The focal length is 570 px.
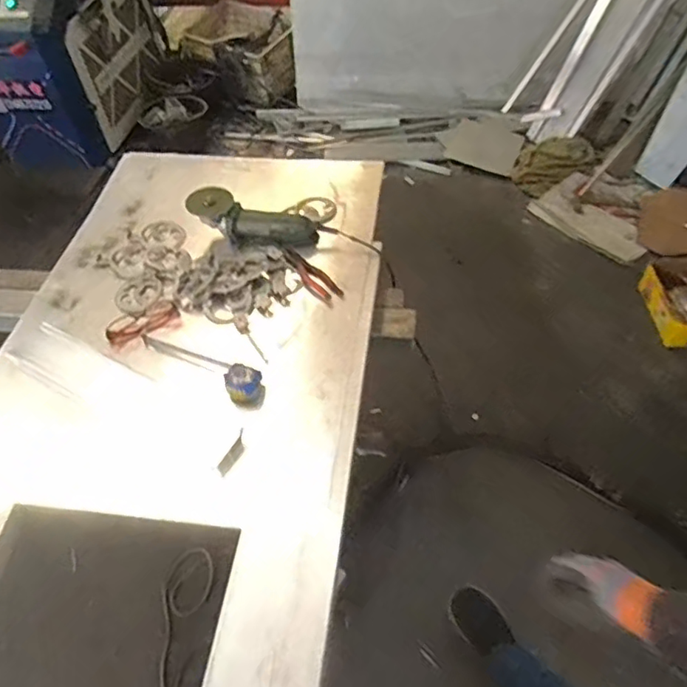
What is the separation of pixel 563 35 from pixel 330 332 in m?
1.883

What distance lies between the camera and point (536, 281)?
215.9 centimetres

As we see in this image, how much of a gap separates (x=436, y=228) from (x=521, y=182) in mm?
400

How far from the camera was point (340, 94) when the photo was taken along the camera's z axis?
2.700m

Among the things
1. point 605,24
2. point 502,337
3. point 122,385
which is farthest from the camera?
point 605,24

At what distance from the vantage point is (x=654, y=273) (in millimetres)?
1810

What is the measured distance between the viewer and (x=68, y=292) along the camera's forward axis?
3.888ft

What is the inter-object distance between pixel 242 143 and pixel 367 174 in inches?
59.00

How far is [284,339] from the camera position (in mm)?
1089

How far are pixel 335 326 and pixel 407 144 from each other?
175.0 cm

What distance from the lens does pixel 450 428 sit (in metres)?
1.642

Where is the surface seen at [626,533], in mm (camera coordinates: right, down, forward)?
(743, 499, 1501)

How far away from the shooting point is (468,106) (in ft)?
8.387

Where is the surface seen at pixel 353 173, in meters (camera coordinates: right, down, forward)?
(0.024, -0.414, 1.390)

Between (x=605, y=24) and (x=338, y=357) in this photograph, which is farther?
(x=605, y=24)

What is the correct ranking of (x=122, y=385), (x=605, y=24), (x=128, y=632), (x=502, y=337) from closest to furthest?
(x=122, y=385) → (x=128, y=632) → (x=502, y=337) → (x=605, y=24)

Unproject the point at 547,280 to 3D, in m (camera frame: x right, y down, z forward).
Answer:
(0.764, -0.237, 2.149)

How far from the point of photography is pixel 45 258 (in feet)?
7.838

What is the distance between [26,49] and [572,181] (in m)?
2.082

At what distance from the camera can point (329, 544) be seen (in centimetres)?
86.9

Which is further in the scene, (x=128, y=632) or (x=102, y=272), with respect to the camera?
(x=128, y=632)

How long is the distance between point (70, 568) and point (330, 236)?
1.070m
